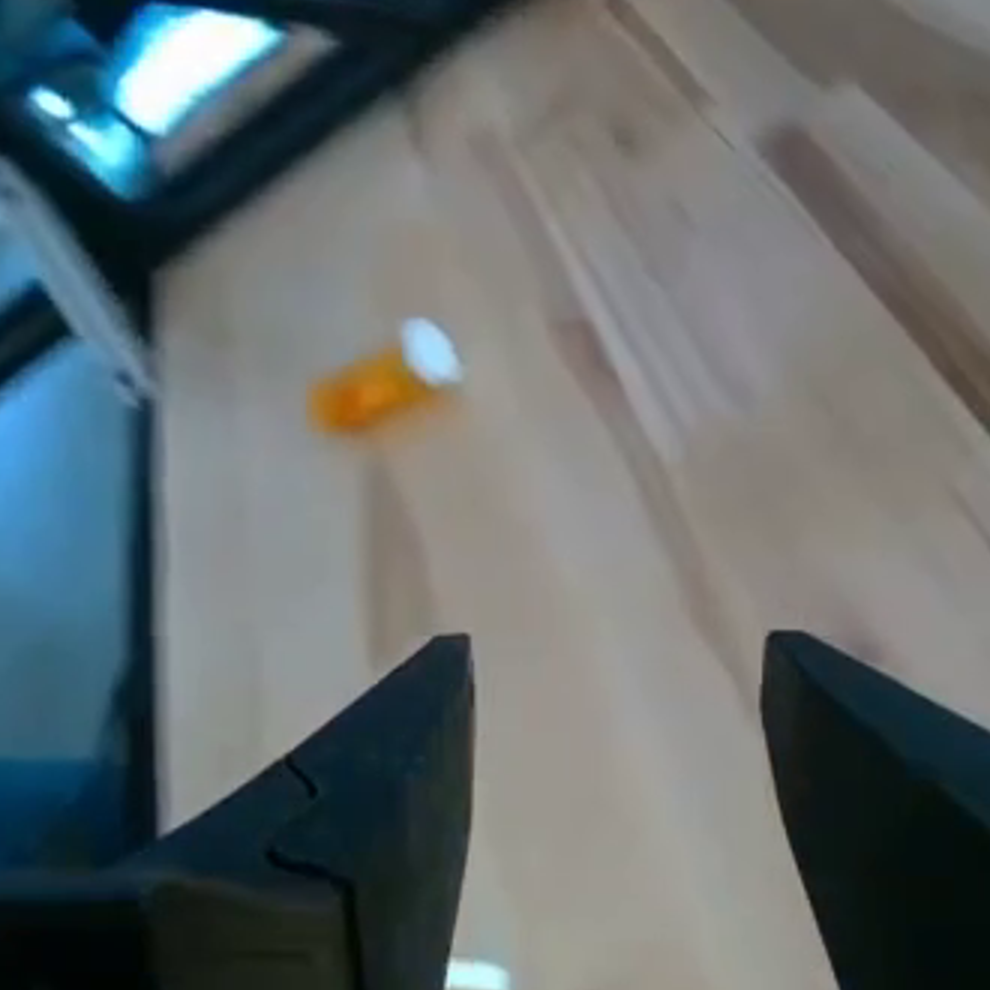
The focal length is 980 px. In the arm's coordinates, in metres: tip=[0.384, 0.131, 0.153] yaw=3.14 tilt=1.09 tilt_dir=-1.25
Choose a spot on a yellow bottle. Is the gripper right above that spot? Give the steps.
Yellow bottle: at (406, 373)
Spot straight below the gripper: (956, 941)
Gap right in the picture ≈ -0.154 m
Gap up in the picture ≈ 0.229 m
Picture right, in the arm's axes = (cos(yaw), sin(yaw)) = (cos(3.14), sin(3.14)) = (-1.000, 0.002)
Picture up, in the arm's axes = (-sin(yaw), cos(yaw)) = (-0.002, -1.000)
Move = gap right × picture right + gap up × picture up = -0.154 × (-1.000, 0.002) + 0.229 × (-0.002, -1.000) = (0.154, -0.229) m
Goal = tip + move = (0.384, 0.131) + (0.154, -0.229) = (0.538, -0.098) m
Distance to move = √(0.154² + (-0.229)²) = 0.276 m
Lined up (within 0.02 m)? 0.276 ≥ 0.02, so no
